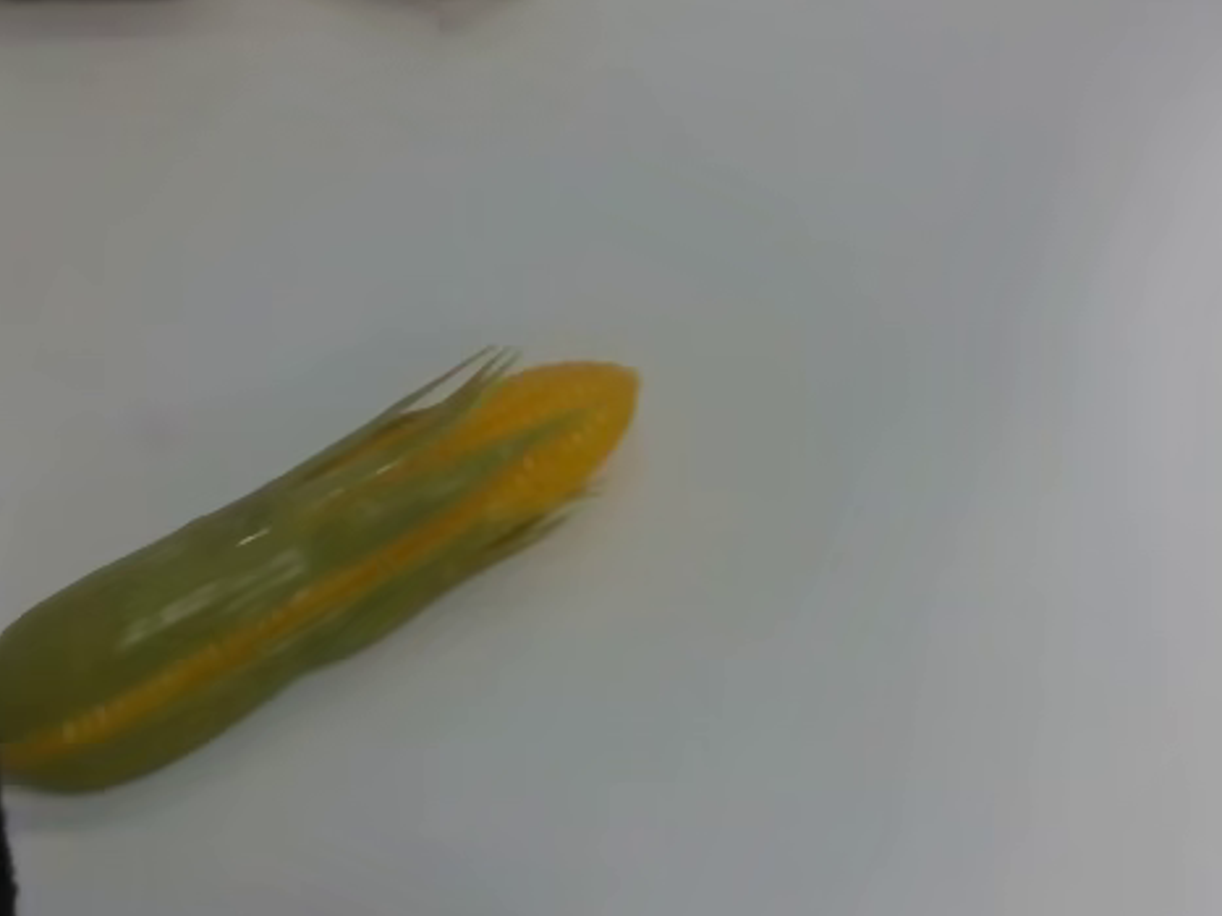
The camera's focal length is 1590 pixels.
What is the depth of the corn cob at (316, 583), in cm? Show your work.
Physical span ≈ 4.8 cm
Edges: (262, 487), (355, 651)
Apparent span = √((355 − 262)² + (651 − 487)²) = 189 px
Depth = focal length × physical span ÷ apparent span = 1590 × 4.8 ÷ 189 = 40.4 cm
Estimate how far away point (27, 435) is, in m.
0.460
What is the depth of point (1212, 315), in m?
0.479
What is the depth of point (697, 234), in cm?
50.3
